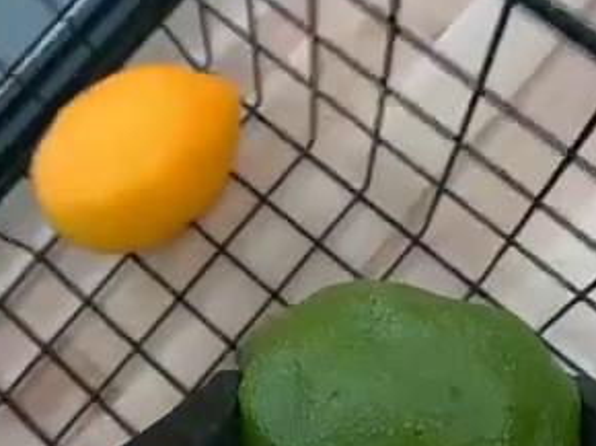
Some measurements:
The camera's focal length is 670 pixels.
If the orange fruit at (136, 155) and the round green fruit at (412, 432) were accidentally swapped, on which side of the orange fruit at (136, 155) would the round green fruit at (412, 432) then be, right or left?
left
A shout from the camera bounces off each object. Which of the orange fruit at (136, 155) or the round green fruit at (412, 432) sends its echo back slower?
the orange fruit
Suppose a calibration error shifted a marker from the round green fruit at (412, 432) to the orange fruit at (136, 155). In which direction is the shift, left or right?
left
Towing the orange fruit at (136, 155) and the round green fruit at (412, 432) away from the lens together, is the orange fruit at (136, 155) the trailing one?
no
